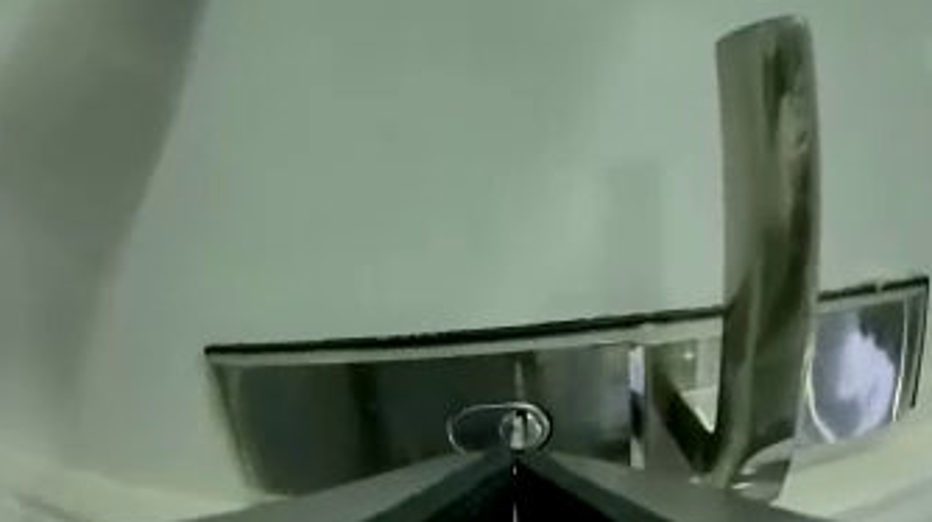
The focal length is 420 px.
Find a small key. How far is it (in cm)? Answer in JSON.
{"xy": [506, 428], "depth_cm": 15.8}
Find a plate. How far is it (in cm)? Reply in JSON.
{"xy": [344, 403], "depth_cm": 16.2}
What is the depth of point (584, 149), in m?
0.159
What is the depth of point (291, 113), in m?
0.160
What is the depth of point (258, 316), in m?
0.168
